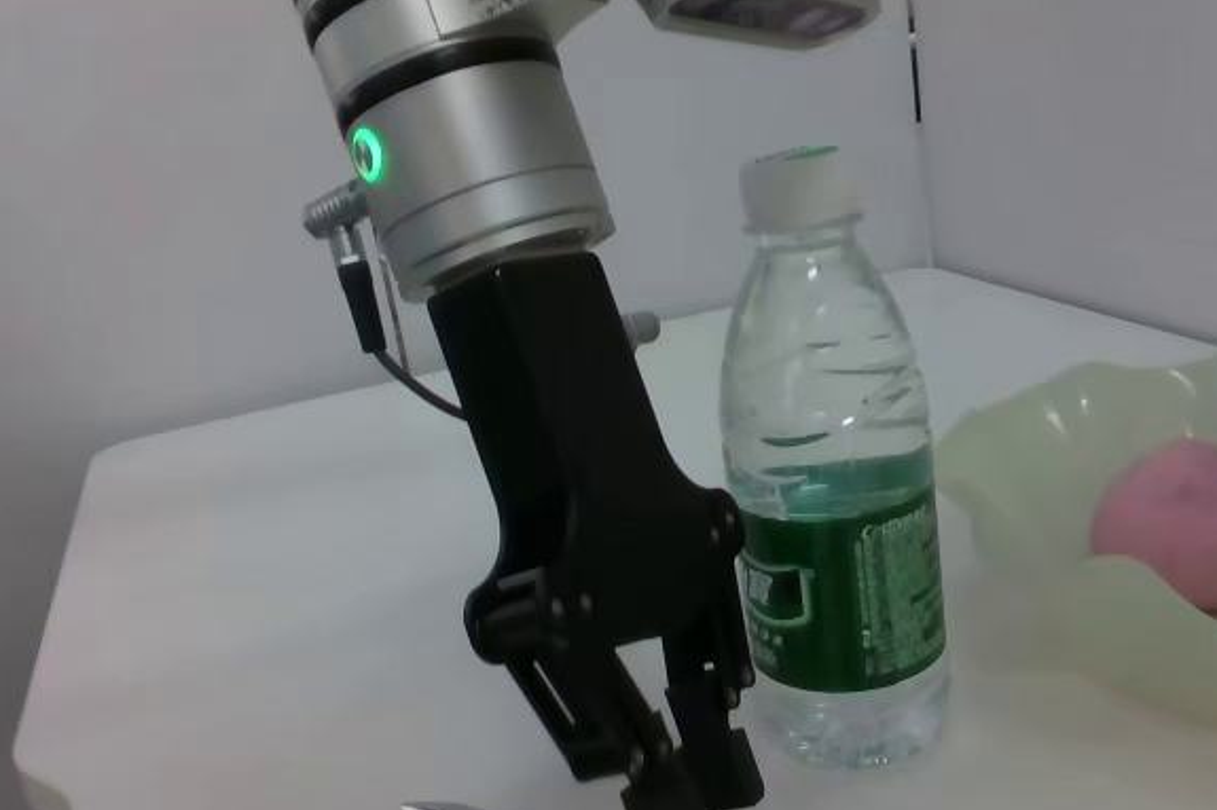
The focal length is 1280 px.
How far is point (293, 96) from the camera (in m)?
0.823
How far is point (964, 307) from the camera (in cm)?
87.2
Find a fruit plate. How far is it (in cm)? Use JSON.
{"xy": [1052, 430], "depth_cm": 50.1}
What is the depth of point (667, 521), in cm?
31.8
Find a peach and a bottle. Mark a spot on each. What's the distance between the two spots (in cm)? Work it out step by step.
Peach: at (1192, 523), depth ≈ 42.5 cm
Bottle: at (832, 457), depth ≈ 34.7 cm
Gap in the image plane ≈ 13.0 cm
Depth gap = 42.5 - 34.7 = 7.8 cm
Distance = √(gap in the image plane² + depth gap²) = √(13.0² + 7.8²) = 15.2 cm
